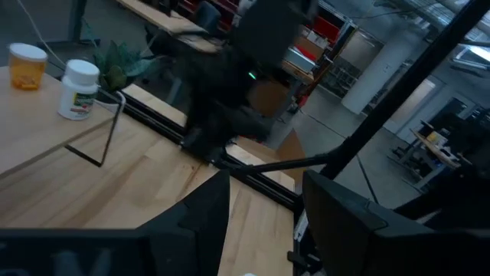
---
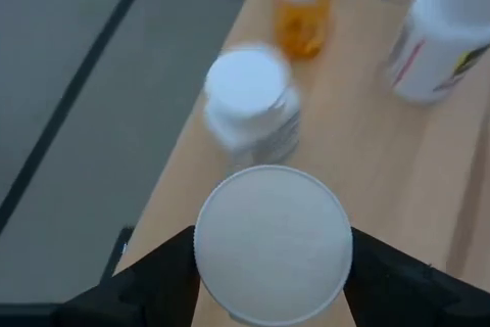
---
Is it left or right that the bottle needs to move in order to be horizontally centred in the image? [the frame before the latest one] Right.
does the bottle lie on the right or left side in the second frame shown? Right.
